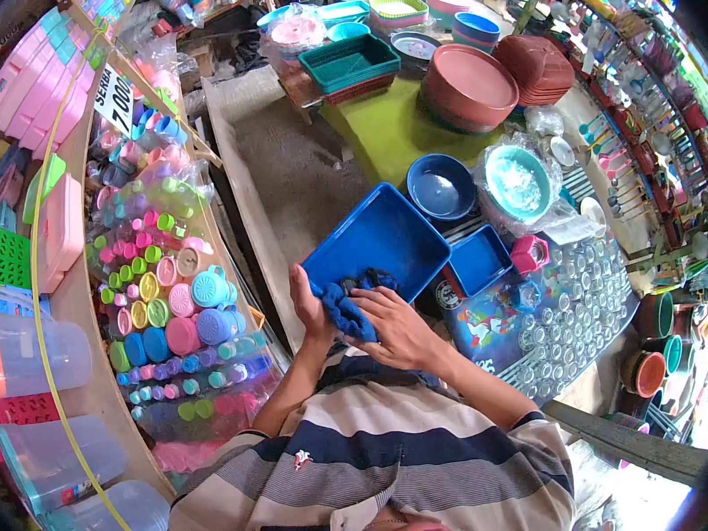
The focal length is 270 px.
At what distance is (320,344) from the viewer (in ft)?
1.389

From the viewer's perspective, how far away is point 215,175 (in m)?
1.476

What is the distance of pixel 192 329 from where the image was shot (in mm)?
670

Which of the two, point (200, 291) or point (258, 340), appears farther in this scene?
point (258, 340)

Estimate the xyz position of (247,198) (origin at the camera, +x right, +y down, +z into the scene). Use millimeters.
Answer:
(-600, -375, 1430)

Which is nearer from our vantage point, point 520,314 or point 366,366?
point 366,366

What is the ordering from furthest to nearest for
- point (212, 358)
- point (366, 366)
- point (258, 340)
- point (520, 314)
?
point (520, 314) > point (258, 340) > point (212, 358) > point (366, 366)

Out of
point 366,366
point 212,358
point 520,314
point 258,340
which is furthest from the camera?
point 520,314

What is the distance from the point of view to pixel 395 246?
1.509 feet

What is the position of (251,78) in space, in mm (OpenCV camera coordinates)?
(-917, -1706, 1929)

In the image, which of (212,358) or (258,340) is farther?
(258,340)

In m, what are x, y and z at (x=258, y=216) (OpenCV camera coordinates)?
(-0.541, -0.277, 1.474)

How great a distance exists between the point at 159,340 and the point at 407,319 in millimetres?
735

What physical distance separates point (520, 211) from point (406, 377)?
0.769 m

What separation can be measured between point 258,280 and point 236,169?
693 mm

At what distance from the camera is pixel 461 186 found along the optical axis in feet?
3.183

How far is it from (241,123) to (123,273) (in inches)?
63.47

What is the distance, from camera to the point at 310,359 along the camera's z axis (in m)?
0.421

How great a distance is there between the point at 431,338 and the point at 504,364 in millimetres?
783

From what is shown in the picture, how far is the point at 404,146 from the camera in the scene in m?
1.106

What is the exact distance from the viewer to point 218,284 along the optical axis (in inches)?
28.11

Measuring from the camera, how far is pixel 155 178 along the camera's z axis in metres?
0.694

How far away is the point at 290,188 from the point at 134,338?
1.273 meters
